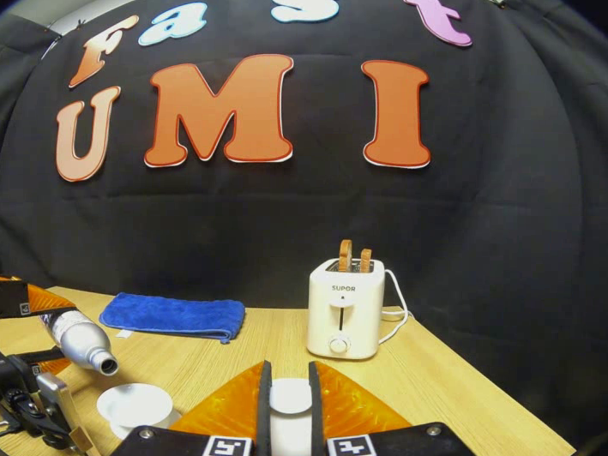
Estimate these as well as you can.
Input: Ignore everything else; how wide is the white toaster? I need it in millimetres.
Output: about 119 millimetres
Input: How far is the blue cloth @ (x=152, y=315) from the white toaster @ (x=346, y=293)? I need it in millimetres.
Output: about 457 millimetres
Input: what depth is the blue cloth at
I need it in millimetres.
Output: about 576 millimetres
